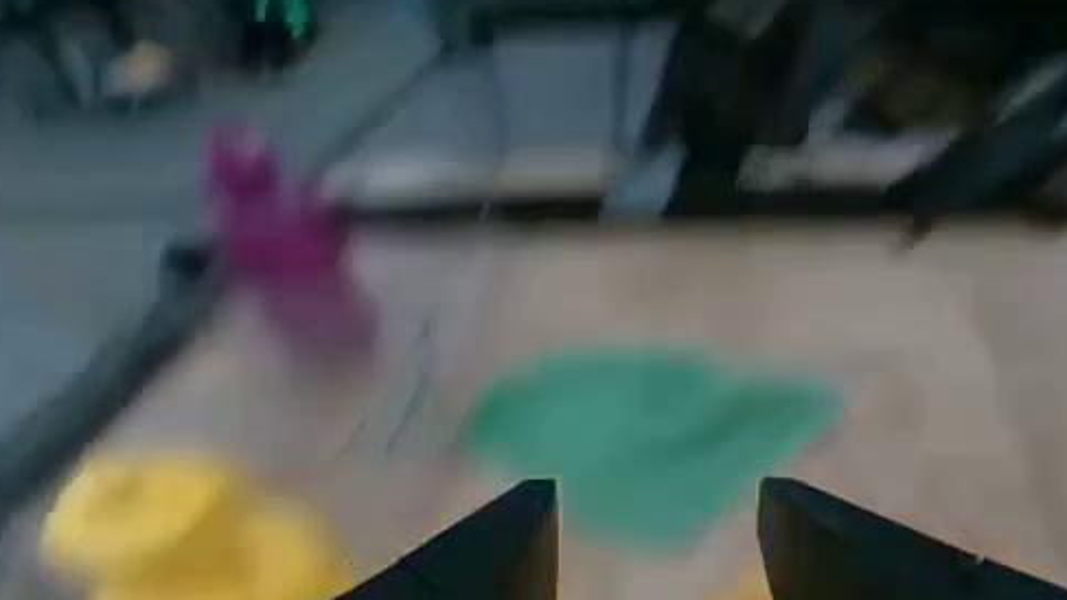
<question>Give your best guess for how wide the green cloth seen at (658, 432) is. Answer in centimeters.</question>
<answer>19.2 centimeters.</answer>
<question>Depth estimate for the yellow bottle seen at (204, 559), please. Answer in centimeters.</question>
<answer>24.0 centimeters.</answer>
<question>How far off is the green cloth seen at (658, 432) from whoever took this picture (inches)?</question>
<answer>17.4 inches.</answer>
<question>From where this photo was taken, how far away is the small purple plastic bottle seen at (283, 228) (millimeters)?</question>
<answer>464 millimeters.</answer>
